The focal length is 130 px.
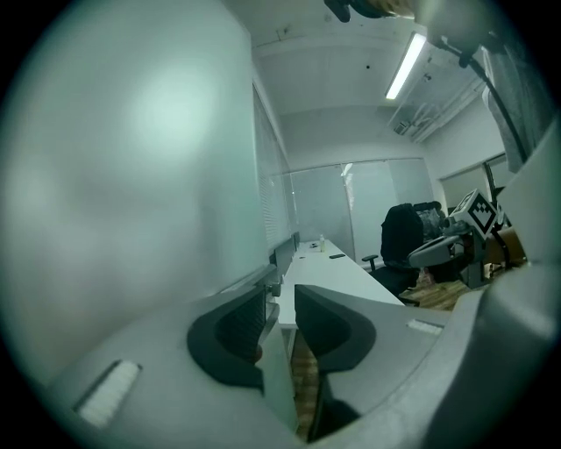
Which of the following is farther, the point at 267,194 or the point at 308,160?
the point at 308,160

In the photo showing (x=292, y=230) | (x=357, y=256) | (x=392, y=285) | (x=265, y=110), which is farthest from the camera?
(x=357, y=256)

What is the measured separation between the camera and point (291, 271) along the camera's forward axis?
3.285ft

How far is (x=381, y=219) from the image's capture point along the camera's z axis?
2.326 metres

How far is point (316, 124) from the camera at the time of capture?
8.250ft

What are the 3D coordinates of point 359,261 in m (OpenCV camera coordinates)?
(1.660, 0.825, 2.415)

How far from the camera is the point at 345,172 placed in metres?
2.488

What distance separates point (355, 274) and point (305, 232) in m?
1.917

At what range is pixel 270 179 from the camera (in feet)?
3.462

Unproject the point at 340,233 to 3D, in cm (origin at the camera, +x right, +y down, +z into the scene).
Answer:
(123.3, 23.8, 251.0)

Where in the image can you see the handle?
[277, 287]

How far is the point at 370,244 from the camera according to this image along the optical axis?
2377 millimetres

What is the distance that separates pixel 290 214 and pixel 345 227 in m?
1.323

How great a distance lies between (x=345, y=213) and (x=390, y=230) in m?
1.261

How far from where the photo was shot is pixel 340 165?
2507mm

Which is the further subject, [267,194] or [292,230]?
[292,230]

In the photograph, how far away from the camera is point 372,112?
223.0 centimetres

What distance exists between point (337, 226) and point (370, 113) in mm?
2895
